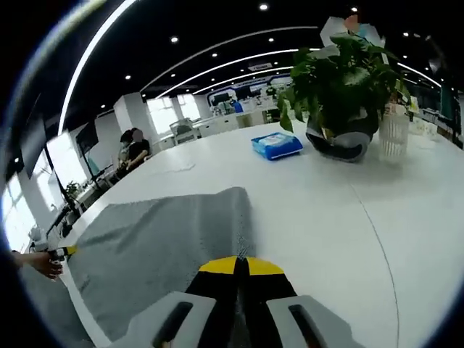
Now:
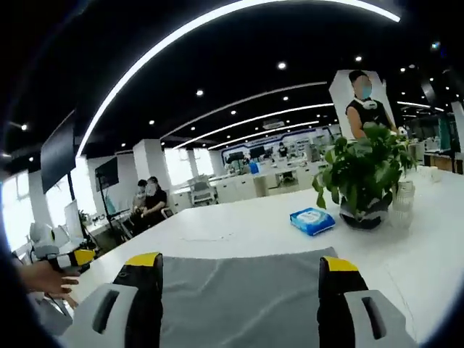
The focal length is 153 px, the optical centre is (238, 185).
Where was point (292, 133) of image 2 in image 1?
[281, 75]
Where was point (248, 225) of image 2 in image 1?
[210, 155]
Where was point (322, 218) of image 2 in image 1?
[287, 140]
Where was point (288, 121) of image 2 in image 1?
[276, 63]
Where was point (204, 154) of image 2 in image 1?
[188, 99]
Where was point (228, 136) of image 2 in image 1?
[213, 79]
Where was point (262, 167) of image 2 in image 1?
[246, 106]
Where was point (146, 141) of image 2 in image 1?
[125, 96]
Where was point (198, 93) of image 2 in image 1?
[173, 41]
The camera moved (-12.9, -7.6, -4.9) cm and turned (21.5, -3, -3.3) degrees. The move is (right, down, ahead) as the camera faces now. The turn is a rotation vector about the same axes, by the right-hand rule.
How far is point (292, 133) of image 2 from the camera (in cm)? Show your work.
In image 1: (281, 75)
Lens distortion: too large to triangulate
Depth ≈ 547.7 cm
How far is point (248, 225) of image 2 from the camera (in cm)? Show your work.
In image 1: (210, 155)
Lens distortion: small
With the camera's turn undone = (210, 155) rotated by (-21.5, 3, 3.3) degrees = (218, 212)
Disparity in x = 218 - 248 = -30 px
Pixels from centre = 218 - 238 = -20 px
Depth = (focal length · move right - pixels from centre · move ahead) / disparity = (153 · (-12.9) - (-20) · (-4.9)) / (-30) = (-1973.7 - 98) / (-30) = -2071.7 / (-30) = 69.1 cm
